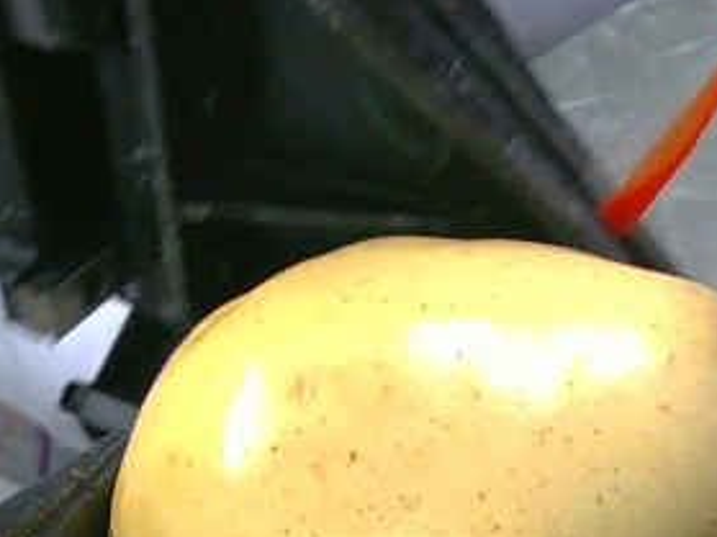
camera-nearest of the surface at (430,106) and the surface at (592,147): the surface at (430,106)
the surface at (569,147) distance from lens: 153 mm
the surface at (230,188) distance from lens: 157 mm
